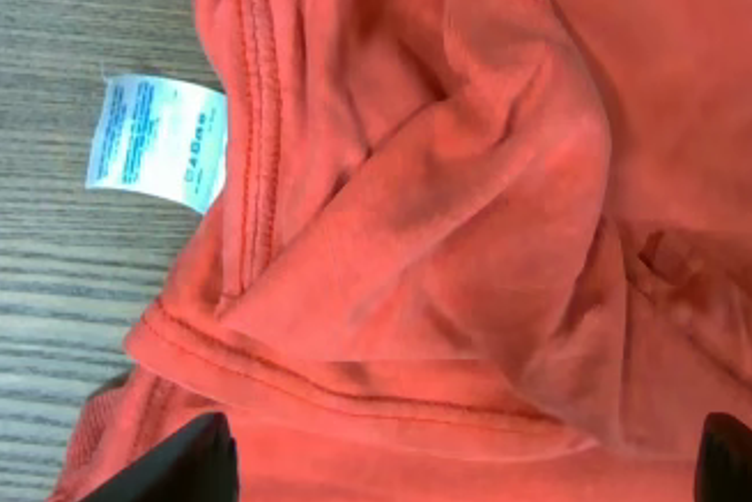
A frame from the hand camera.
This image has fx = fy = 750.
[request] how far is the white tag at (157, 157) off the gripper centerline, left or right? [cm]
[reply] 8.4 cm left
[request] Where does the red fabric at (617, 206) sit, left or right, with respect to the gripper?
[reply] right
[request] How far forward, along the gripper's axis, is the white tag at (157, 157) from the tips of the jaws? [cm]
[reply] around 11.3 cm
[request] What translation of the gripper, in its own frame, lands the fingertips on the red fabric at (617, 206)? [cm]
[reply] 4.3 cm right, 2.8 cm down and 12.2 cm forward
